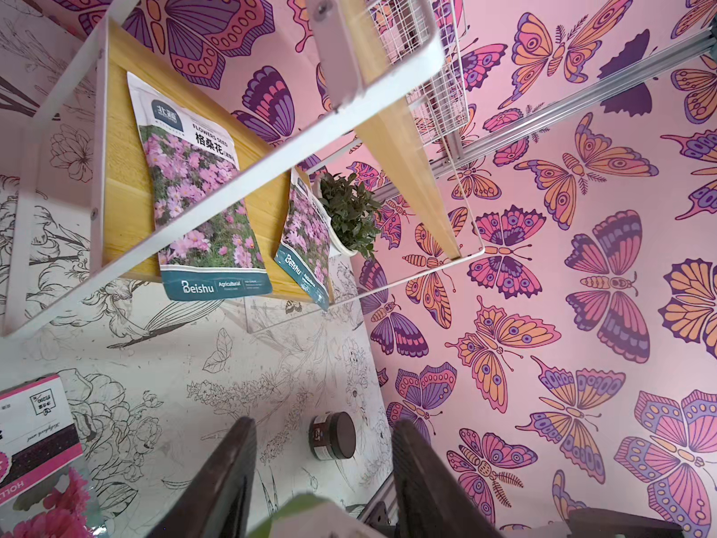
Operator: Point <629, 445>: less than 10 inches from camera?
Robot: No.
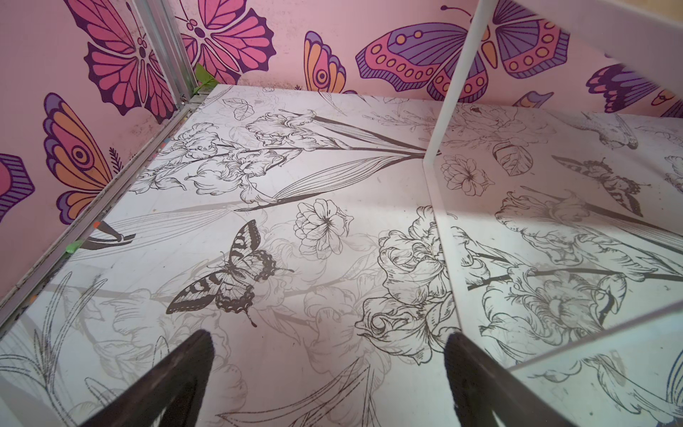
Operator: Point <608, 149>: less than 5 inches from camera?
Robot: No.
